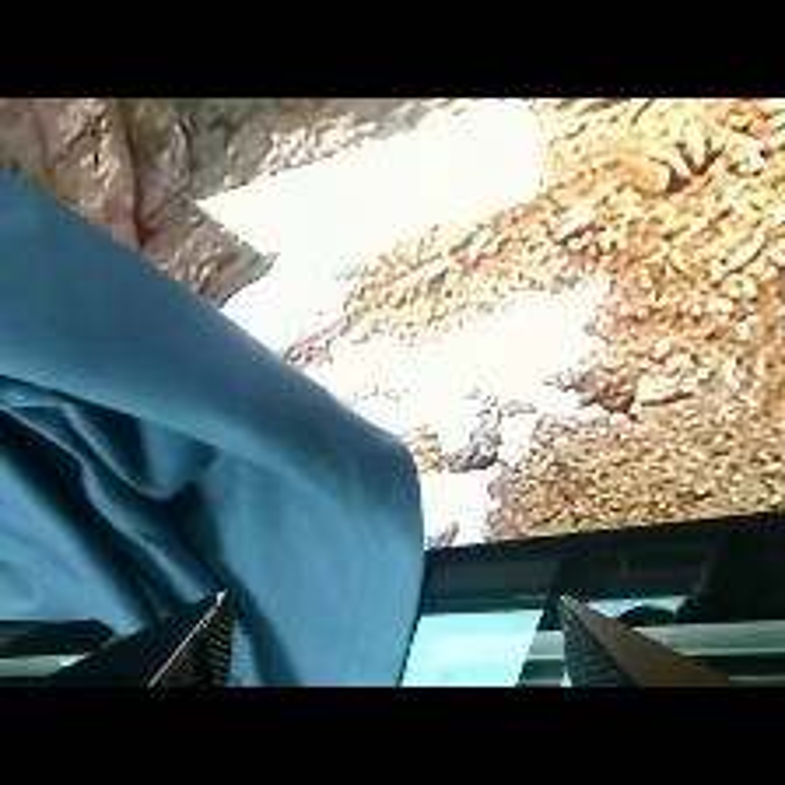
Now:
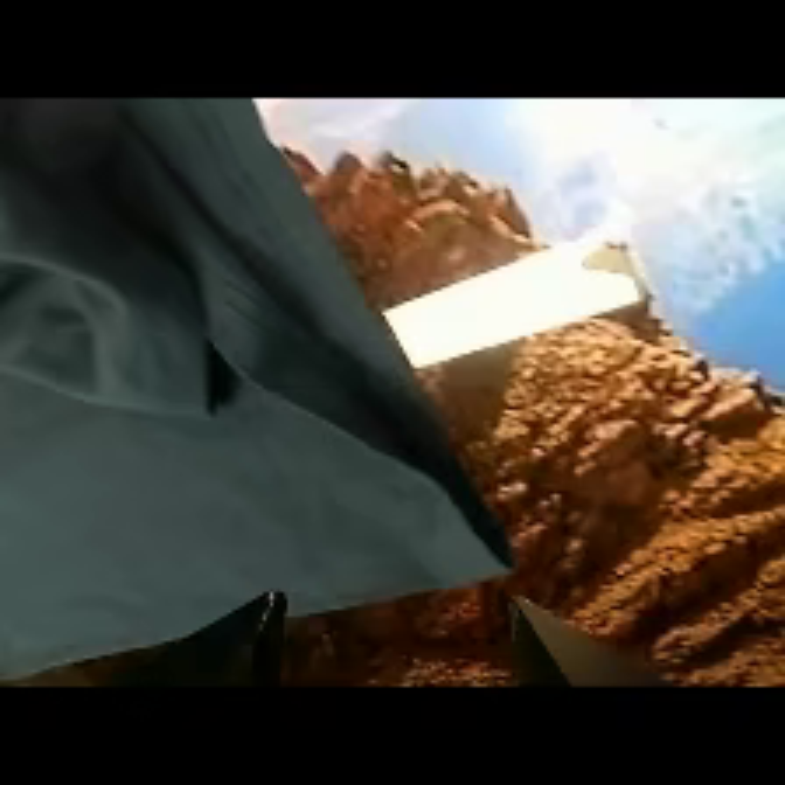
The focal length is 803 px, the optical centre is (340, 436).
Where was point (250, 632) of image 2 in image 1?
on the gripper
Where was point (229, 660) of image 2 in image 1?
on the gripper
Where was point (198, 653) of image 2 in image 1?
on the gripper
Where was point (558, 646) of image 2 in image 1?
on the gripper
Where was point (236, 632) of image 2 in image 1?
on the gripper
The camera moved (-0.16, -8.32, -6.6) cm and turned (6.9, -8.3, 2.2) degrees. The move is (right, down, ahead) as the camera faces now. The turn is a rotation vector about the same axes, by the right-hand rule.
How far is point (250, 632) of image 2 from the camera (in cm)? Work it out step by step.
Same point in image 1: it moves with the camera, so can't triangulate
Depth ≈ 16.9 cm
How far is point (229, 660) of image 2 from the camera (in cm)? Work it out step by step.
Same point in image 1: it moves with the camera, so can't triangulate
Depth ≈ 15.6 cm
